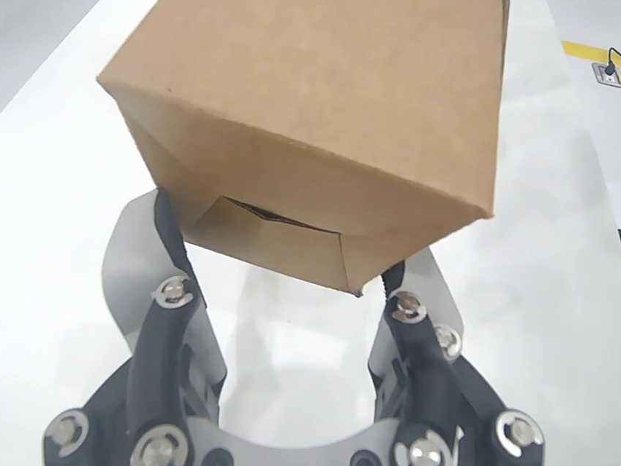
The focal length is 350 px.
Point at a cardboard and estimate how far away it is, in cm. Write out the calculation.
Location: (307, 90)
Endpoints: (127, 41), (495, 158)
Apparent size = sqrt((495 - 127)^2 + (158 - 41)^2) = 386 px
Physical size ≈ 8.4 cm
Depth = focal length * physical size / apparent size = 350 * 8.4 / 386 = 7.6 cm
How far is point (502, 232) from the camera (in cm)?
29.5
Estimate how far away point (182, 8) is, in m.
0.08
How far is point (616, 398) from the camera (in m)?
0.23
